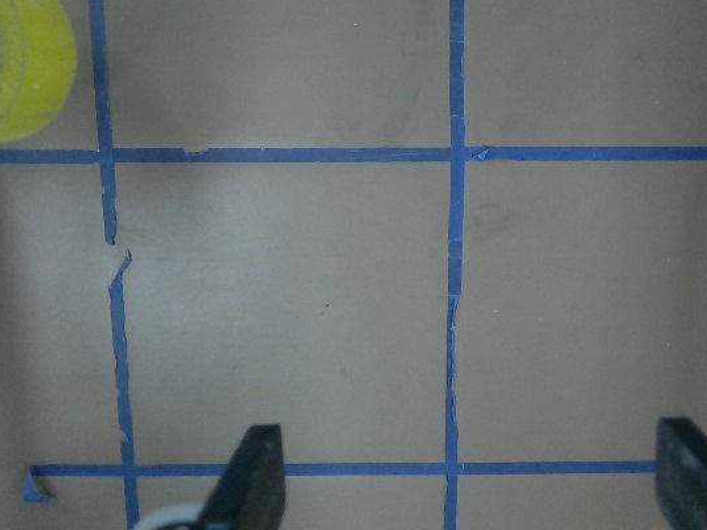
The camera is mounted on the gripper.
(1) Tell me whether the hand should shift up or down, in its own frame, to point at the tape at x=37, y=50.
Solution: Up.
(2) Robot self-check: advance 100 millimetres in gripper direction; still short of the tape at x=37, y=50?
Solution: Yes.
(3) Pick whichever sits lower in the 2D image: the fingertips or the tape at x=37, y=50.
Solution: The fingertips.
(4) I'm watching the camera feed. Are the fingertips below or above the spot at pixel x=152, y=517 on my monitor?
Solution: Above.
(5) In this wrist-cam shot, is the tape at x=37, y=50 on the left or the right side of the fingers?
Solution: Left.
